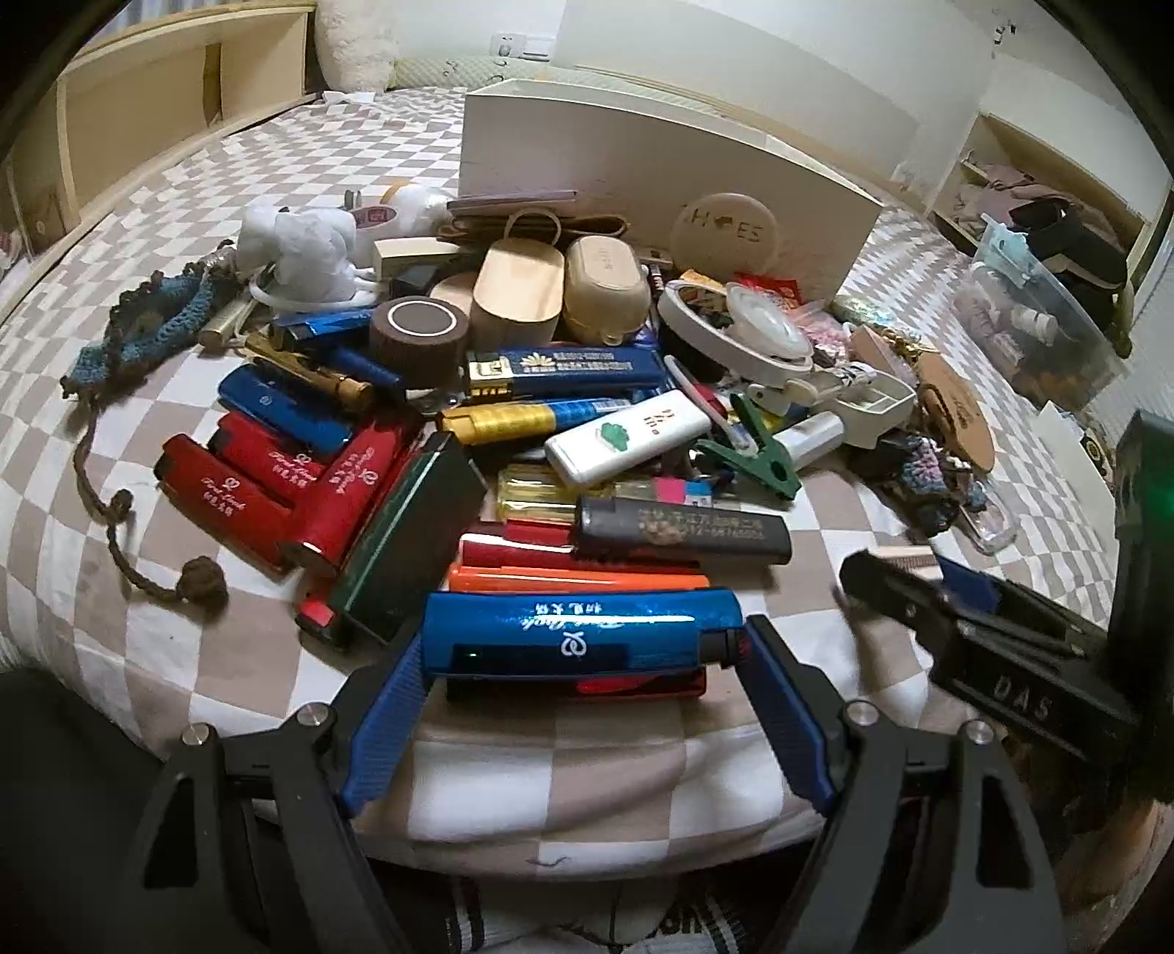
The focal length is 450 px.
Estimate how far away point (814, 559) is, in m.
0.17
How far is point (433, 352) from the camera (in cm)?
16.3
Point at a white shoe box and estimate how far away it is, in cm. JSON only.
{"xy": [660, 157], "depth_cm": 22.1}
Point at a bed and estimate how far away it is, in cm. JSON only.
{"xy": [513, 777], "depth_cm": 10.9}
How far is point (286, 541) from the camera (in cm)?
10.9
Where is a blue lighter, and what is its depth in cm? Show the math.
Location: (580, 634)
Edge pixels: (581, 595), (582, 679)
Span in the image = sqrt((582 - 581)^2 + (679 - 595)^2) = 84 px
Physical span ≈ 2.1 cm
Depth = focal length * physical span / span in the image = 450 * 2.1 / 84 = 11.2 cm
